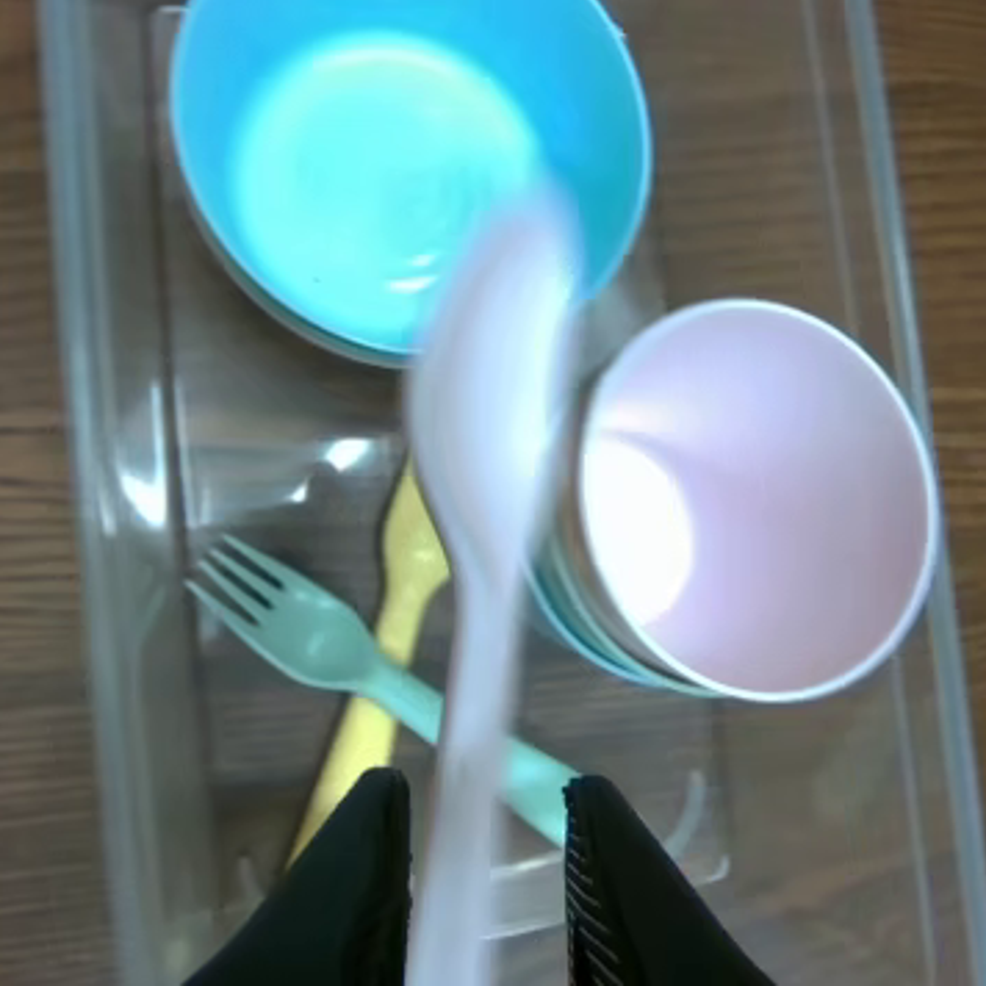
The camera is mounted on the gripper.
Coming at the green fork near (x=283, y=624) from the side opposite the gripper: is that from the left or right in the image?
Left
Scanning the camera image from right to left, does the green fork near (x=283, y=624) show up earlier than the gripper?
No
